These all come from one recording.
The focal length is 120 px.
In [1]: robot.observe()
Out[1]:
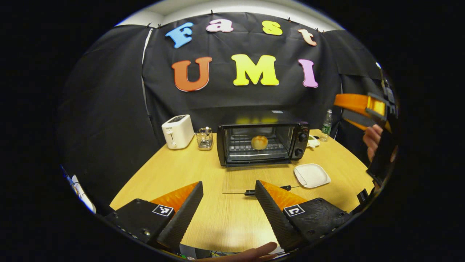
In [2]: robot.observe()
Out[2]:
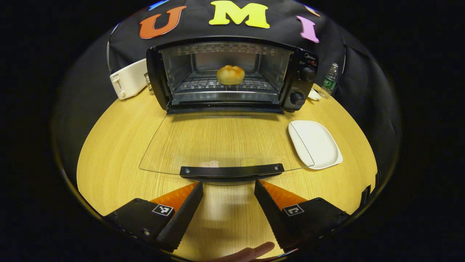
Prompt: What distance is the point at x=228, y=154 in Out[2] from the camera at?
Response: 0.187 m.

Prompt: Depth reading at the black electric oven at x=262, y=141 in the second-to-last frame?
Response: 0.443 m.

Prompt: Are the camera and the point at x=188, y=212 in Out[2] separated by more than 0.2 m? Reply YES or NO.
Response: NO.

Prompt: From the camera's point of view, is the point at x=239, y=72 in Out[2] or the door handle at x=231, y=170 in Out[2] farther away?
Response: The point at x=239, y=72 in Out[2].

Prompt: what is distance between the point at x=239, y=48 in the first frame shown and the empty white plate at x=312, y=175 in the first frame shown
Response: 0.961 m.

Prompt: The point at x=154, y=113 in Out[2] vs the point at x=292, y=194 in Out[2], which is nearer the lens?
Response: The point at x=292, y=194 in Out[2].

